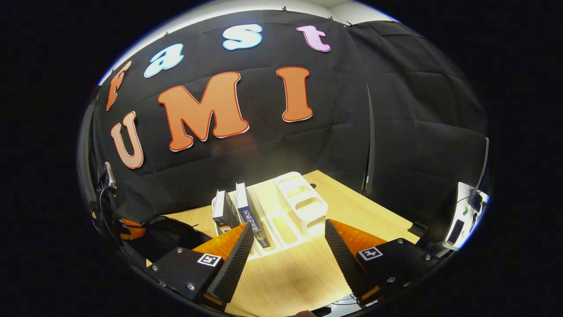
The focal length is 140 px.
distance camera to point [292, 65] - 18.5 in
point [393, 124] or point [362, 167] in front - Point [393, 124]
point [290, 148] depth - 26.3 in
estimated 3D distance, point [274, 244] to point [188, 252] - 16.4 in
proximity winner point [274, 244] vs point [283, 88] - Point [274, 244]
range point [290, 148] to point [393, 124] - 25.1 in
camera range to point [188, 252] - 2.5 in
